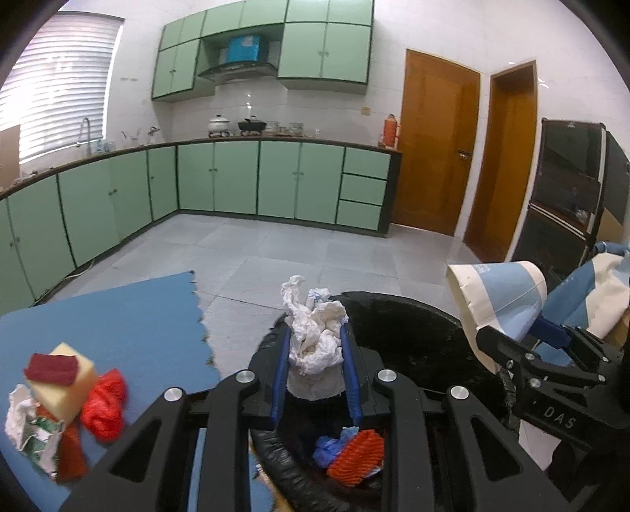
### How far does the blue foam mat at pixel (118,315) sit from the black-lined trash bin at pixel (414,327) in millimetres?
479

### distance from camera to the blue foam mat at pixel (118,315) in millimetres?
282

### Find which of the spot at pixel (195,305) and the crumpled white tissue at pixel (315,339) lies farther from the camera.
spot at pixel (195,305)

### Measure the straight-line distance from the spot at pixel (171,256) to the crumpled white tissue at pixel (315,339). (Unit: millimetres)
1667

### How much distance separates the camera from the black-lined trash bin at pixel (414,327) in millimetres?
363

### What's the distance to the spot at pixel (171,256) from the camera position in millimetres?
1450

### Which is farther out, the spot at pixel (209,298) or the spot at pixel (238,131)?
spot at pixel (238,131)

